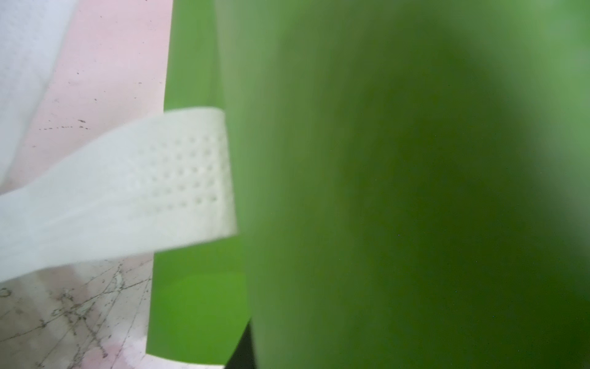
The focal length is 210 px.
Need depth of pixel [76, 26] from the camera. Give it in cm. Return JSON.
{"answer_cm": 22.5}
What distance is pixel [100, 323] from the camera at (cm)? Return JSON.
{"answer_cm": 15.7}
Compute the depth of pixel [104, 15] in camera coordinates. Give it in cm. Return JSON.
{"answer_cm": 24.0}
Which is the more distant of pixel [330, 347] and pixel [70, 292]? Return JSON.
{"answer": "pixel [70, 292]"}
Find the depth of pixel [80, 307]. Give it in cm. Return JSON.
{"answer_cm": 15.6}
